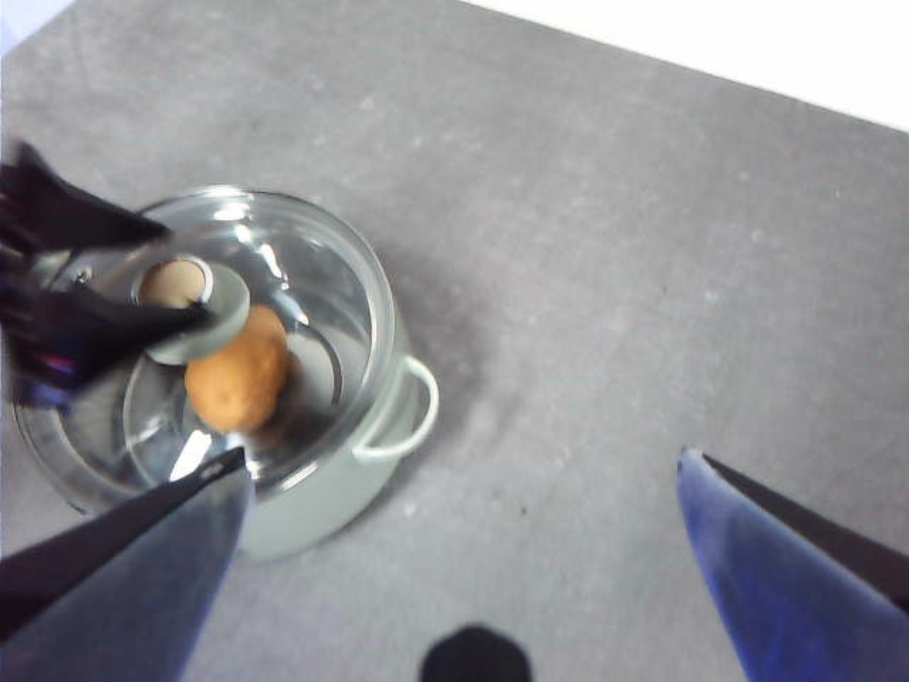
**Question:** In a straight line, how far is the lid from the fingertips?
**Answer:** approximately 14.8 inches

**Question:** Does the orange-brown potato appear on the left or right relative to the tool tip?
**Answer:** left

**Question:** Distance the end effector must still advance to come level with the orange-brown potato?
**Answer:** approximately 11.1 inches

